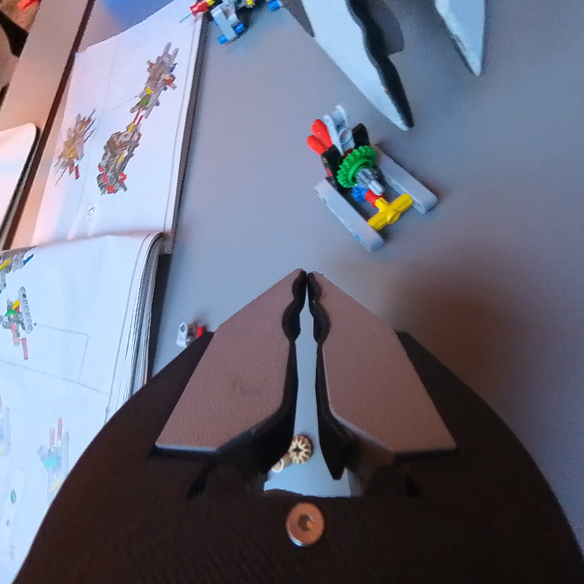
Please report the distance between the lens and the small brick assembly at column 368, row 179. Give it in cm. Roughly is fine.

15 centimetres.

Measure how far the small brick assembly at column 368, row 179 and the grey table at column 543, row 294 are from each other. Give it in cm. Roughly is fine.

9 centimetres.

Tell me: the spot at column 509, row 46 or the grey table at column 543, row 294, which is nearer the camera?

The grey table at column 543, row 294.

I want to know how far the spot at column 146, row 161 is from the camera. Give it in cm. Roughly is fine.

28 centimetres.

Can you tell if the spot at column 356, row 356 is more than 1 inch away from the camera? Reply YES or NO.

YES.

